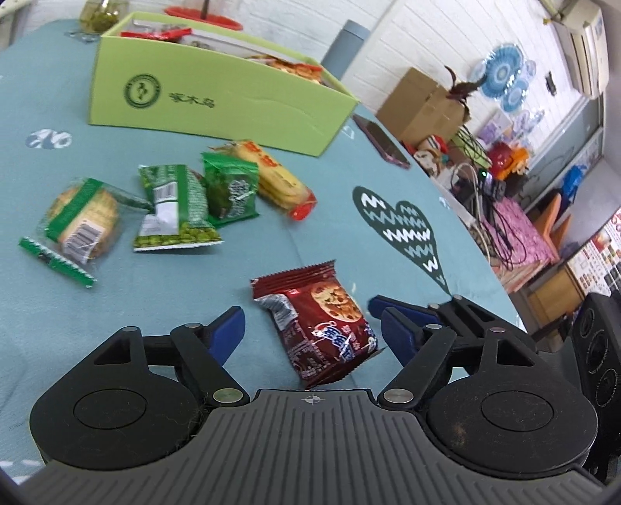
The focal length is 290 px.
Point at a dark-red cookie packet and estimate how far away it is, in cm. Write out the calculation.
Position in the image: (322, 323)
Edge pixels: (288, 270), (346, 375)
Span in the image = √((346 − 288)² + (375 − 270)²) = 120 px
True span ≈ 7.0 cm
Depth = focal length × true span / span in the image = 290 × 7.0 / 120 = 16.9 cm
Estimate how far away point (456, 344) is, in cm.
8.7
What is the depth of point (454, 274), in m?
0.36
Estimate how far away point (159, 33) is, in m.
0.21
